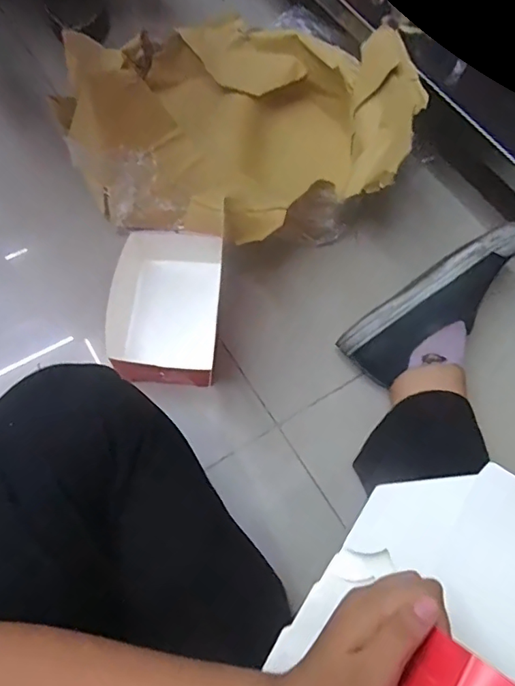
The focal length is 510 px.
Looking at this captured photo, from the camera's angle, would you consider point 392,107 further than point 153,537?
Yes

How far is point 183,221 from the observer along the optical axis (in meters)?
0.638

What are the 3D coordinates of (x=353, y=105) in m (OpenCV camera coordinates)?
(0.125, -0.308, 0.654)

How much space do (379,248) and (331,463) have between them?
0.970 feet

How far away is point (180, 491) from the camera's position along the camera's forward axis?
455mm

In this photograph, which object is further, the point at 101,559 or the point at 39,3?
the point at 39,3

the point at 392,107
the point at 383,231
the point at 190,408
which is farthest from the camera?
the point at 383,231

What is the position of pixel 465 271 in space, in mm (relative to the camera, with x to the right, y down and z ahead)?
(234, -80, 568)

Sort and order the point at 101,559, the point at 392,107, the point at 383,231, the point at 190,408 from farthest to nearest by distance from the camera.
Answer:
the point at 383,231 → the point at 392,107 → the point at 190,408 → the point at 101,559

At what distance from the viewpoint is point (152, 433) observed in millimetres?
431

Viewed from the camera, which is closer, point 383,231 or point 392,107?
point 392,107

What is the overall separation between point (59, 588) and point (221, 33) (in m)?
0.710

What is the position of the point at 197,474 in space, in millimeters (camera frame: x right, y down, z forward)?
(-55, 121, 462)

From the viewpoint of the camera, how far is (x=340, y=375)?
60.5 cm

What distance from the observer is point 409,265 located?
667 mm

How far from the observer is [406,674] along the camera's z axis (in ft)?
0.847

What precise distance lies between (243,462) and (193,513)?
105mm

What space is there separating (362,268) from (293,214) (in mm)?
117

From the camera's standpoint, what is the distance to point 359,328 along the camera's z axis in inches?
22.18

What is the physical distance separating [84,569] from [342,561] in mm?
212

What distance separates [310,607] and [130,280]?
1.332 ft

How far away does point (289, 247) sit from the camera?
654 millimetres

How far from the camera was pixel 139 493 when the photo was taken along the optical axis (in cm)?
43.4
